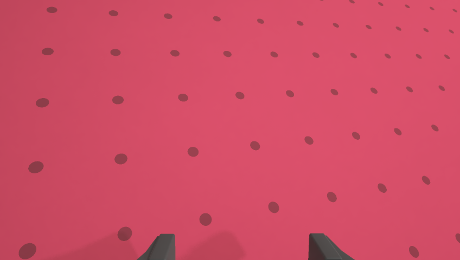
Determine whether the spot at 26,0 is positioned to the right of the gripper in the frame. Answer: no
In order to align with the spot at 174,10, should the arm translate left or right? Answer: left
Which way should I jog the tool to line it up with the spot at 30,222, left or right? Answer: left
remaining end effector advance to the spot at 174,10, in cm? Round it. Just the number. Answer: 16
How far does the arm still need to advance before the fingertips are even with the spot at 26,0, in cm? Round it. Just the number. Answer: 12
